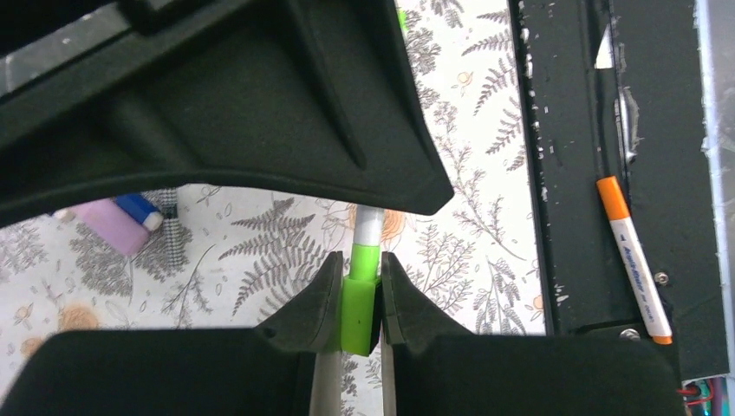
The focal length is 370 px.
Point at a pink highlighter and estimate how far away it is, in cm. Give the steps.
Location: (106, 218)
Endpoints: (99, 236), (121, 209)
Size in the image = √((121 - 99)² + (236 - 209)²) = 35 px
Real size ≈ 2.3 cm
Depth = focal length · real size / size in the image = 370 · 2.3 / 35 = 24.3 cm
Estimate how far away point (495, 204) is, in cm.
27.1
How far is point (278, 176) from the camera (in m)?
0.090
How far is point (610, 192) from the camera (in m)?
0.262
